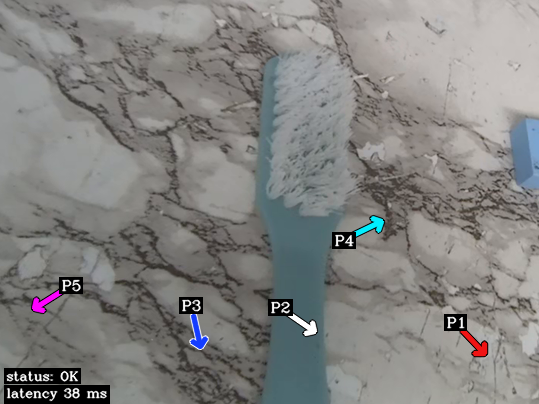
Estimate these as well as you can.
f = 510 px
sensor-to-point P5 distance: 195mm.
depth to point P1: 201mm.
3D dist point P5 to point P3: 50mm.
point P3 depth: 194mm.
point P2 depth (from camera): 195mm.
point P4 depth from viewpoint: 214mm.
